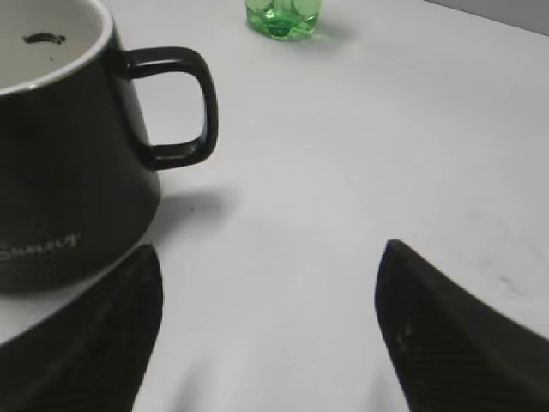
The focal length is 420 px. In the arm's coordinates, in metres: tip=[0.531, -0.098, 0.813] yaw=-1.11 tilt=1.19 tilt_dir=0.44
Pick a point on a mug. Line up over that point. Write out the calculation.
Mug: pixel (60, 172)
Going straight down, the gripper lands at: (262, 357)
Gap right in the image ≈ -0.067 m
Gap up in the image ≈ 0.032 m
Image right, in the arm's axes = (cos(yaw), sin(yaw)) = (cos(-1.11), sin(-1.11)) = (0.445, -0.896)
Image up, in the arm's axes = (-sin(yaw), cos(yaw)) = (0.896, 0.445)
Move = gap right × image right + gap up × image up = -0.067 × (0.445, -0.896) + 0.032 × (0.896, 0.445) = (-0.001, 0.074) m
Target = tip + move = (0.531, -0.098) + (-0.001, 0.074) = (0.530, -0.024) m
Distance to move = √((-0.001)² + 0.074²) = 0.074 m
Lined up before moving (within 0.02 m)? 0.074 ≥ 0.02, so no
